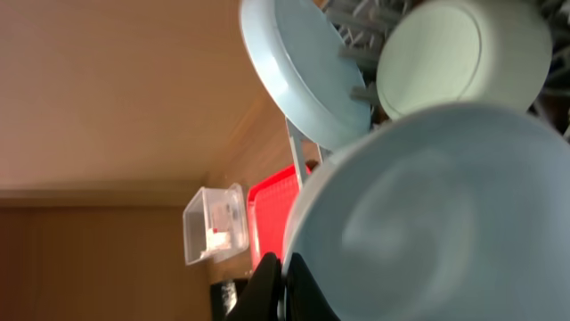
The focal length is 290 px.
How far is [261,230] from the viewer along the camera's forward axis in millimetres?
681

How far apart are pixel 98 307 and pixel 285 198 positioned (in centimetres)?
81.1

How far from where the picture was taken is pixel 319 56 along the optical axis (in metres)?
0.267

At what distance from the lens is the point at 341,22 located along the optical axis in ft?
1.100

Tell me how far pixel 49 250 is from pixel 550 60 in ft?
4.141

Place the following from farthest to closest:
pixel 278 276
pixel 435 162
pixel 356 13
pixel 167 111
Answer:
pixel 167 111 → pixel 356 13 → pixel 435 162 → pixel 278 276

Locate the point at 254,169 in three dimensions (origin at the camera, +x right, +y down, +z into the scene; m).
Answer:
(-0.070, 0.026, 0.727)

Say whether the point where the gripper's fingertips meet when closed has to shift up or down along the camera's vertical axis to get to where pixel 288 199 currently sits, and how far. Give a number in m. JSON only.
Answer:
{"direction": "down", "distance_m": 0.043}

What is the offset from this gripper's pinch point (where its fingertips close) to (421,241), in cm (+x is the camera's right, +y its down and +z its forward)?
(7.0, 0.6, 4.8)

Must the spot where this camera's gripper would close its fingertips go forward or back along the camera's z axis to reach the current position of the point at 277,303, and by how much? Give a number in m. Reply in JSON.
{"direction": "back", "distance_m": 0.023}

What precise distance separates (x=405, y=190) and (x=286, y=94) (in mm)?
121

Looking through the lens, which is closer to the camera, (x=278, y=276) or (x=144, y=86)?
(x=278, y=276)

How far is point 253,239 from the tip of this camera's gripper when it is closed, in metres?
0.639

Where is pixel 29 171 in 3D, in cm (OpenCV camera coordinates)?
(-77.4, 3.7, 87.7)

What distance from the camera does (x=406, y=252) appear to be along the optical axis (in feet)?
0.468

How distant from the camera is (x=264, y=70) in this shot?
21.9 cm

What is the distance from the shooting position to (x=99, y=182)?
104.1 cm

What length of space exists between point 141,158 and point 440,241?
94.2 centimetres

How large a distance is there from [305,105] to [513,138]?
0.138 metres

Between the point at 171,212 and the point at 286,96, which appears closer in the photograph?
the point at 286,96

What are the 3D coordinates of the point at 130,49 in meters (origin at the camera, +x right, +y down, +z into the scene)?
(-0.274, -0.198, 0.517)

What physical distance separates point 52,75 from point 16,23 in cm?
11.9

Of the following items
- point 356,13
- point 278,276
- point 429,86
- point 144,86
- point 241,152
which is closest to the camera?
point 278,276

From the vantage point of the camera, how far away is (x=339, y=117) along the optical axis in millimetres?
251

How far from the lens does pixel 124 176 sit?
3.378ft

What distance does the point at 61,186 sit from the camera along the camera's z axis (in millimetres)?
1019
